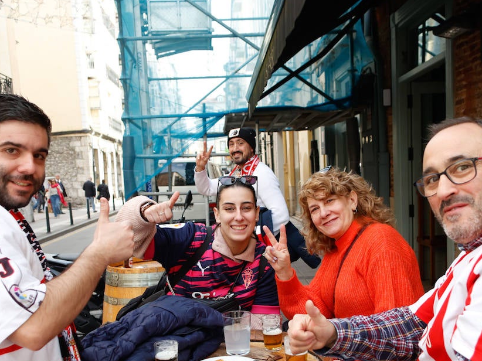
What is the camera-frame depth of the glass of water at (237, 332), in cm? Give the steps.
Edge pixels: (236, 310), (236, 355)
Real size across the view ~ 19.2 cm
Size in pixels = 355 - 310 = 45 px
Focal length ~ 560 px
Depth = focal length * real size / size in pixels = 560 * 19.2 / 45 = 238.9 cm
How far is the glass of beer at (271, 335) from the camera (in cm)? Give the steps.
Edge pixels: (271, 314), (273, 351)
Real size across the view ~ 16.5 cm
Size in pixels = sqrt((273 - 271)**2 + (351 - 314)**2) = 37 px
Depth = focal length * real size / size in pixels = 560 * 16.5 / 37 = 249.7 cm
